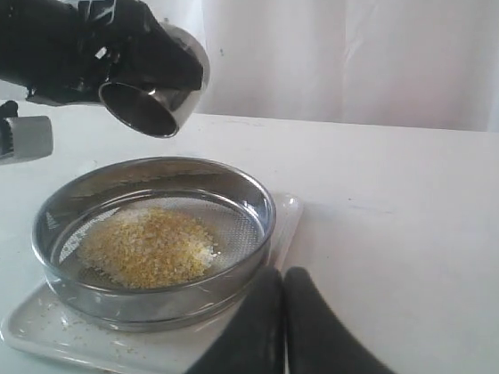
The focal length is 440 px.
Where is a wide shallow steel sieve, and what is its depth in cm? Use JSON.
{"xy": [229, 202], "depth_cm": 46.2}
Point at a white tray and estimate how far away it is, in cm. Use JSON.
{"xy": [41, 328], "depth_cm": 33.7}
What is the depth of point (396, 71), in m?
0.703
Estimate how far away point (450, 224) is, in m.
0.460
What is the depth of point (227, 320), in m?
0.345
